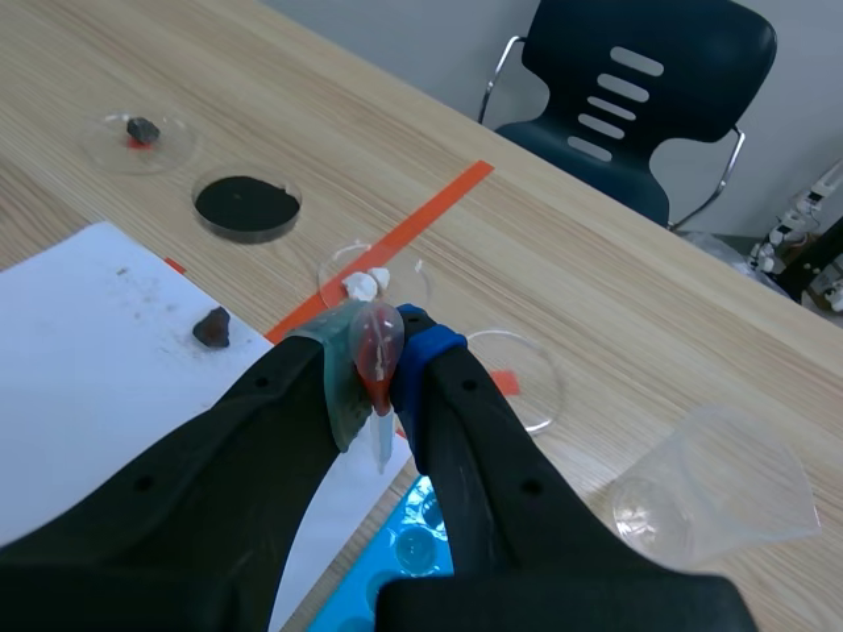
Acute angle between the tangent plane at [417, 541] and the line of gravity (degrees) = 85
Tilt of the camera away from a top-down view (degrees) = 39
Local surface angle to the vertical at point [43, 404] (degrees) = 90
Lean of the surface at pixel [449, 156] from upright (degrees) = 90
